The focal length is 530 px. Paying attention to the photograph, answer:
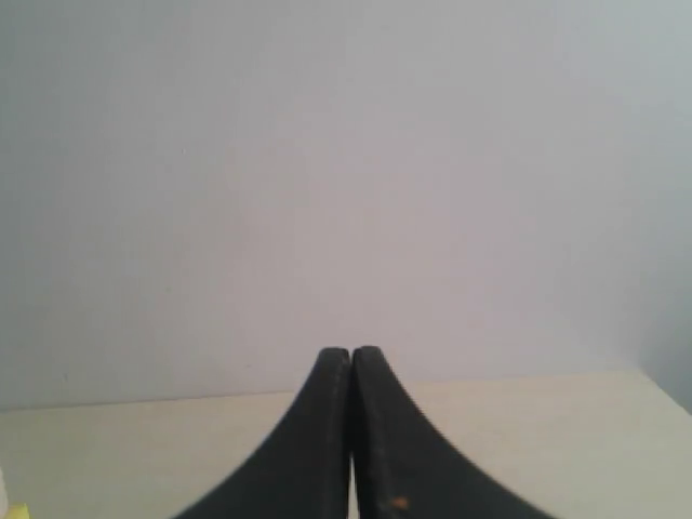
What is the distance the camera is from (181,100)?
621 millimetres

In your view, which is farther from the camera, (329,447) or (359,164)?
(359,164)

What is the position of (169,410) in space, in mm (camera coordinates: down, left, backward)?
(232, 235, -722)

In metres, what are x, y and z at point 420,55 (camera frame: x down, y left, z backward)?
(-0.209, -0.088, -0.615)

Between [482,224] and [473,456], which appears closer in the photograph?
[473,456]

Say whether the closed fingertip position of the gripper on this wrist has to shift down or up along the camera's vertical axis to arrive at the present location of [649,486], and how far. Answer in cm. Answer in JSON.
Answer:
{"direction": "down", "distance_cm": 21.8}

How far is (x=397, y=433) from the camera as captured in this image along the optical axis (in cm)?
8.1

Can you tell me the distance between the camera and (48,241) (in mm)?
665

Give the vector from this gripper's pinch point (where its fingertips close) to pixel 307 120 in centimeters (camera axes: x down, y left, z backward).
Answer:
(-17.3, 4.4, -51.2)

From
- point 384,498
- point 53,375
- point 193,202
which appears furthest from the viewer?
point 53,375

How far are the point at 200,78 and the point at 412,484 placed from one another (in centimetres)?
61.2

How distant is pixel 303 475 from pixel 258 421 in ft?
2.16

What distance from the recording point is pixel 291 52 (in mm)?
610

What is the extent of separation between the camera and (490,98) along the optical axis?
0.63 meters

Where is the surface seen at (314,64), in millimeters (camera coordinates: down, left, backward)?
(-199, 34, -614)

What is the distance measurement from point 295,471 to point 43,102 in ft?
2.19

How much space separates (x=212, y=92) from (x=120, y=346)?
1.166 ft

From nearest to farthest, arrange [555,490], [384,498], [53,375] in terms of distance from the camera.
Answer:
[384,498]
[555,490]
[53,375]

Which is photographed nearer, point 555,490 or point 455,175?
point 555,490

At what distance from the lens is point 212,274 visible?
0.69 metres

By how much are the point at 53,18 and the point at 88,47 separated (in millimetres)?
45

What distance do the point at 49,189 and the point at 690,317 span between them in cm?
84.4

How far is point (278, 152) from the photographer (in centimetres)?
64.2

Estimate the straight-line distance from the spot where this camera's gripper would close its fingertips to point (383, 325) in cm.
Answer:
60.4

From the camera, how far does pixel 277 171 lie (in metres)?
0.65

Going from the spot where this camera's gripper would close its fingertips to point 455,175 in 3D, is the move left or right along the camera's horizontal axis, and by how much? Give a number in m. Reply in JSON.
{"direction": "right", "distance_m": 0.137}

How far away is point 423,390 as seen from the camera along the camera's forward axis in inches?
28.72
